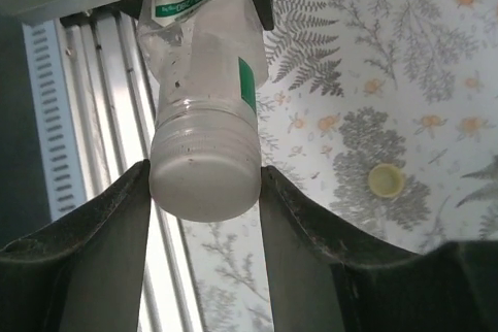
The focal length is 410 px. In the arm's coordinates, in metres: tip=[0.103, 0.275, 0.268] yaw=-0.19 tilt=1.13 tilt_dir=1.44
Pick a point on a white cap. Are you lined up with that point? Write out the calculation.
White cap: at (200, 172)
Where the gripper would land, going straight down: (205, 171)
Error right in the image ≈ 0.002 m
Error up in the image ≈ -0.003 m
Image right, in the arm's axes = (cos(yaw), sin(yaw)) = (cos(-0.19), sin(-0.19)) = (0.982, -0.189)
Image up, in the arm's axes = (-sin(yaw), cos(yaw)) = (0.189, 0.982)
Move = error right × image right + error up × image up = 0.002 × (0.982, -0.189) + (-0.003) × (0.189, 0.982) = (0.001, -0.003) m
Goal = tip + move = (0.103, 0.275) + (0.001, -0.003) = (0.104, 0.272) m
Distance to move = √(0.001² + (-0.003)²) = 0.003 m
Lined up (within 0.02 m)? 0.003 < 0.02, so yes
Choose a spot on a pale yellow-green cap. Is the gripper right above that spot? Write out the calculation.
Pale yellow-green cap: at (385, 179)
Where the gripper would land, going straight down: (205, 171)
Error right in the image ≈ 0.131 m
Error up in the image ≈ 0.022 m
Image right, in the arm's axes = (cos(yaw), sin(yaw)) = (cos(-0.19), sin(-0.19)) = (0.982, -0.189)
Image up, in the arm's axes = (-sin(yaw), cos(yaw)) = (0.189, 0.982)
Move = error right × image right + error up × image up = 0.131 × (0.982, -0.189) + 0.022 × (0.189, 0.982) = (0.133, -0.003) m
Goal = tip + move = (0.103, 0.275) + (0.133, -0.003) = (0.236, 0.272) m
Distance to move = √(0.133² + (-0.003)²) = 0.133 m
Lined up (within 0.02 m)? 0.133 ≥ 0.02, so no
